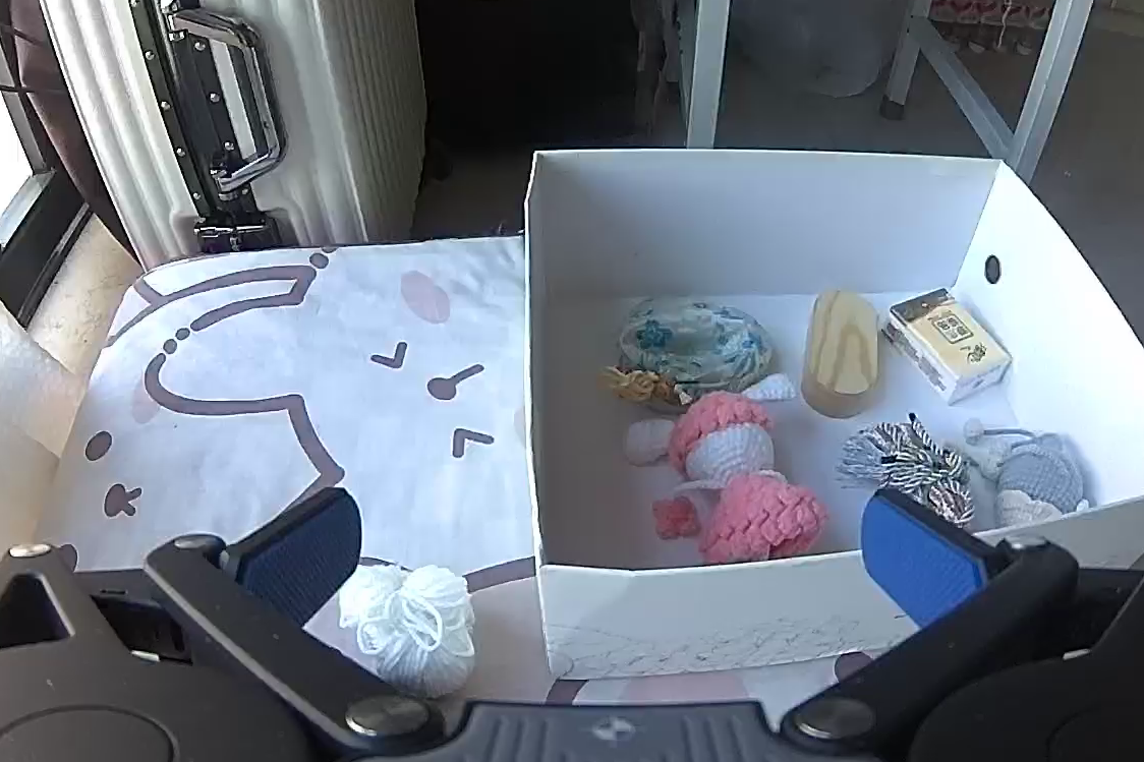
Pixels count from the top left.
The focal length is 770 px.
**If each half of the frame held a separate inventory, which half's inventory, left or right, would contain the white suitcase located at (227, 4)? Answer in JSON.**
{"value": "left"}

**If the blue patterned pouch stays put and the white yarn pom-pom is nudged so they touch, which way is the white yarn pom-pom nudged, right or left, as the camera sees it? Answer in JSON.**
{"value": "right"}

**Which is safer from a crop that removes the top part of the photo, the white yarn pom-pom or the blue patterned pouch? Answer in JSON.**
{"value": "the white yarn pom-pom"}

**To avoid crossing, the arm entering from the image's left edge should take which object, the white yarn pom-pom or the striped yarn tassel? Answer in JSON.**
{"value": "the white yarn pom-pom"}

